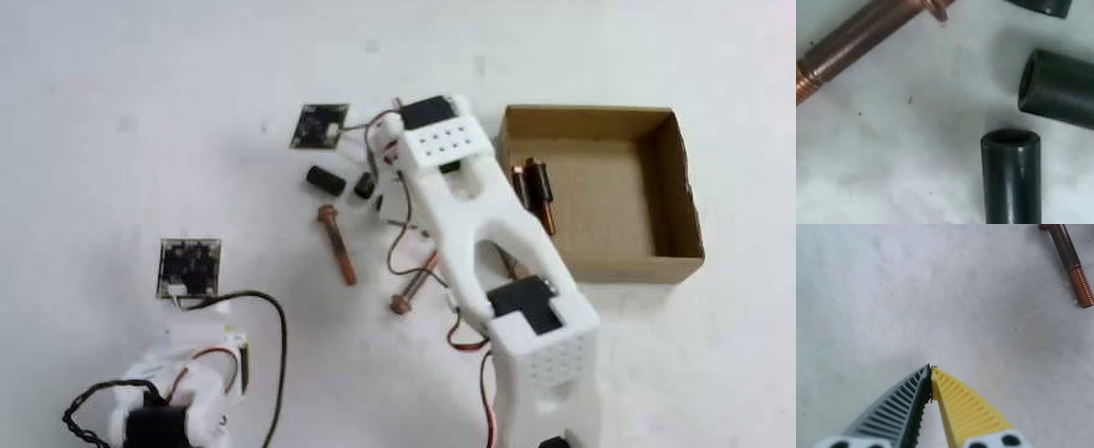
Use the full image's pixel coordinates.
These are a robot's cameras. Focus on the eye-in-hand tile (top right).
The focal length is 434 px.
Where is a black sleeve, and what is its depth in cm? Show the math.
Position in the image: (1011, 189)
Edge pixels: (983, 191), (1040, 190)
Span in pixels = √((1040 − 983)² + (191 − 190)²) = 57 px
Physical span ≈ 1.7 cm
Depth = focal length × physical span ÷ span in pixels = 434 × 1.7 ÷ 57 = 12.9 cm
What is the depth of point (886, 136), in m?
0.137
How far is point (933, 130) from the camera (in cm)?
13.7
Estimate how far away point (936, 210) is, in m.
0.148
